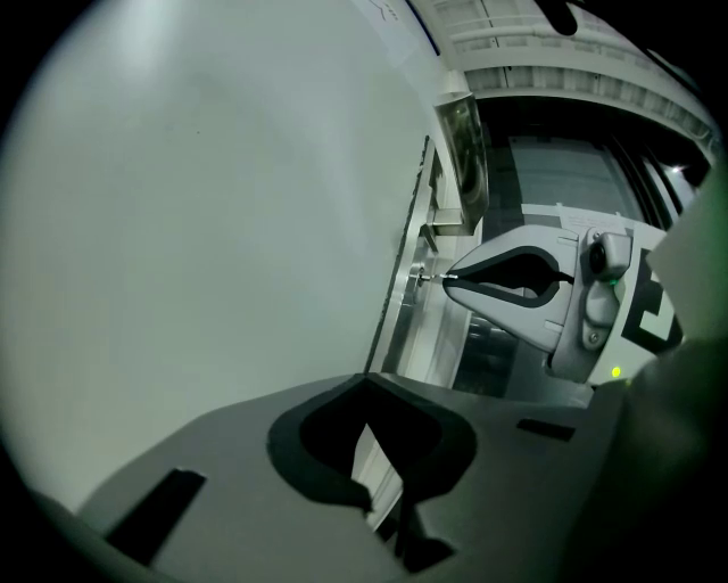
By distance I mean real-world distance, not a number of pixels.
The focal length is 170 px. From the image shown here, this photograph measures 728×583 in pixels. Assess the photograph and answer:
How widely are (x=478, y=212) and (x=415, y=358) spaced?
165 millimetres

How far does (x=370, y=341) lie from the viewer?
0.14 m

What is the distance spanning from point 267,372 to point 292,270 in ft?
0.17

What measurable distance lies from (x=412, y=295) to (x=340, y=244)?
91 mm

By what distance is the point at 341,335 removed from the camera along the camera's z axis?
0.11 metres

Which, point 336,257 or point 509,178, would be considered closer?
point 336,257

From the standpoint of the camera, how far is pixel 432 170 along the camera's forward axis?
0.582 feet

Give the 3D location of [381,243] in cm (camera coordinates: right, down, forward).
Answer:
(1.3, -3.7, 13.1)

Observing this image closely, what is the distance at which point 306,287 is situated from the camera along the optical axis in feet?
0.28

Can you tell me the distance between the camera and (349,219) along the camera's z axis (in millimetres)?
101

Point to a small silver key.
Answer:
(437, 276)

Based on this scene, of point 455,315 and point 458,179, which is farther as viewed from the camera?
point 455,315

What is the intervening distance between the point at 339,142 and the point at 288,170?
42mm

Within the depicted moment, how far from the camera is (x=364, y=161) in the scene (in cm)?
10.2

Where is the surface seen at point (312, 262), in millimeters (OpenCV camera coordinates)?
(-27, -14, 86)

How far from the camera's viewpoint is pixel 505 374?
0.42m

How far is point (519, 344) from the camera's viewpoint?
1.395ft
